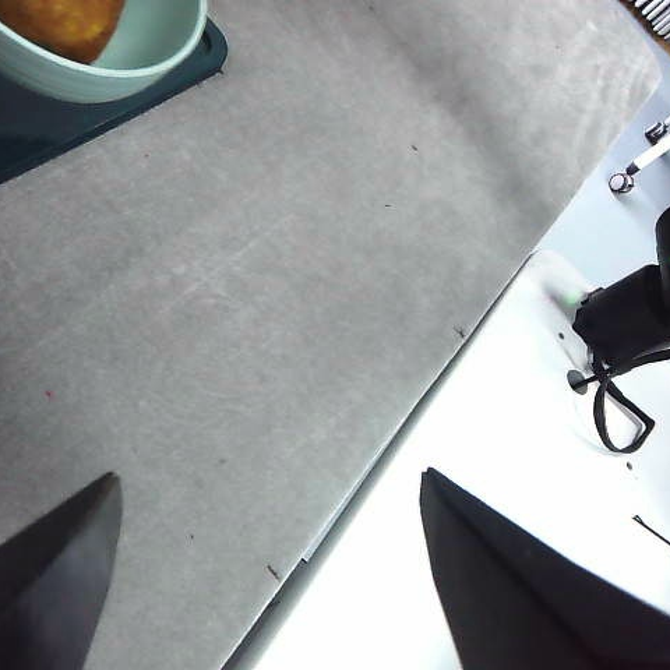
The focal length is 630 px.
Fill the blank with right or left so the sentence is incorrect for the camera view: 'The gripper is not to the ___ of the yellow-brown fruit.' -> right
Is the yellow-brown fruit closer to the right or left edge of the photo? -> left
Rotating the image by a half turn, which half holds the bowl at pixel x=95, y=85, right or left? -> right
